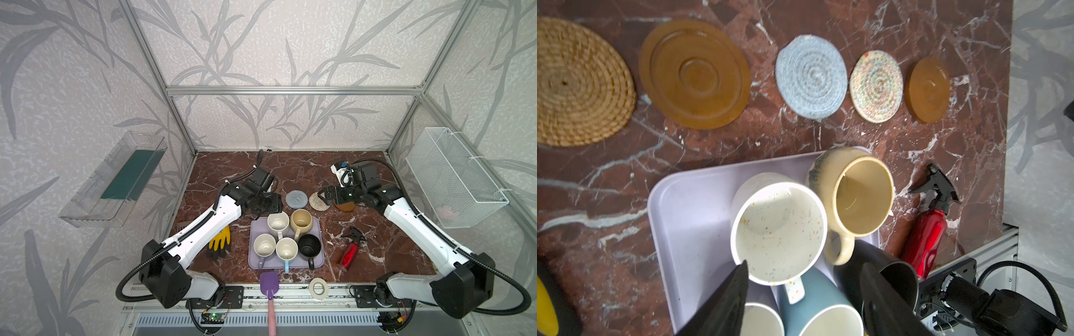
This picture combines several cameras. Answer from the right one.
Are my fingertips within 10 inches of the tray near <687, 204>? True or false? True
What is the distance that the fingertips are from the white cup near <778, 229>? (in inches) 6.8 inches away.
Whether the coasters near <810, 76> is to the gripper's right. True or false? True
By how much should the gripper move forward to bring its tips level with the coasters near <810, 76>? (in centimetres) 22.7 centimetres from the fingertips.
